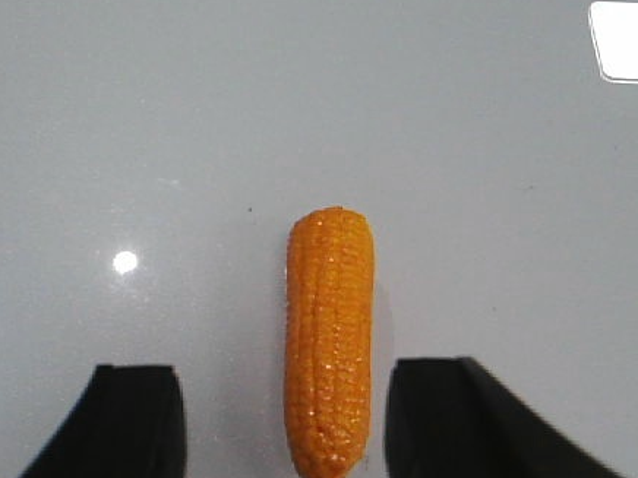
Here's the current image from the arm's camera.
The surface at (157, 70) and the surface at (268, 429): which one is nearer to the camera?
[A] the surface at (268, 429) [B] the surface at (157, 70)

A

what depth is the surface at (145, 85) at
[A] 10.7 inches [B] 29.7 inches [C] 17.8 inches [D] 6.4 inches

C

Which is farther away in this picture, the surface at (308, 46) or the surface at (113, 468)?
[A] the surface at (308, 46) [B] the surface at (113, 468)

A

